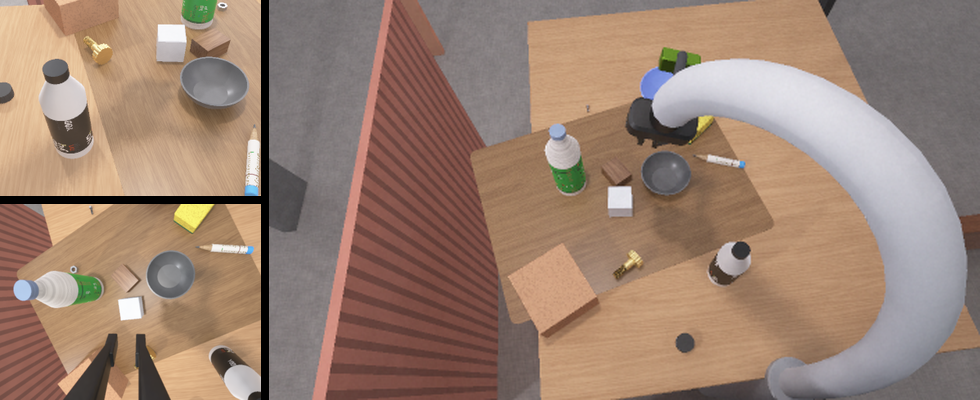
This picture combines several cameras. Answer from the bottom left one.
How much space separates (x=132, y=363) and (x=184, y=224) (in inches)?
15.24

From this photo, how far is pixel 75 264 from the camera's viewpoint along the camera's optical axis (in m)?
0.423

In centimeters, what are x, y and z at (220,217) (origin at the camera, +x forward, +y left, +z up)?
(32.7, -21.5, 20.1)

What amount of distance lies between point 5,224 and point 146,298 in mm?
731

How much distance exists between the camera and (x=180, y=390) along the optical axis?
1.280 ft

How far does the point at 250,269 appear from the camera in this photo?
32.3cm

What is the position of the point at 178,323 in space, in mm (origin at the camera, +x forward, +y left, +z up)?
(373, -130, -58)

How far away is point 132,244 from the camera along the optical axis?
1.248 feet

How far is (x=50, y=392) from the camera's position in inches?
26.63

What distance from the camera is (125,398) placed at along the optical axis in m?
0.431

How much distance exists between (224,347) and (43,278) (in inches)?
16.41

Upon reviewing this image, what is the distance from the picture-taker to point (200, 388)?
0.378 metres

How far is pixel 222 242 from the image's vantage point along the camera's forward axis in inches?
13.03

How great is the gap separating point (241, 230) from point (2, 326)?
81.0cm

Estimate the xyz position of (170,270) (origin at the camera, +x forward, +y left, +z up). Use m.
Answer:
(0.361, -0.105, 0.080)

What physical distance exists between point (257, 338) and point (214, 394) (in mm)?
185

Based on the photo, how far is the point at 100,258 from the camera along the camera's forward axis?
0.404 metres
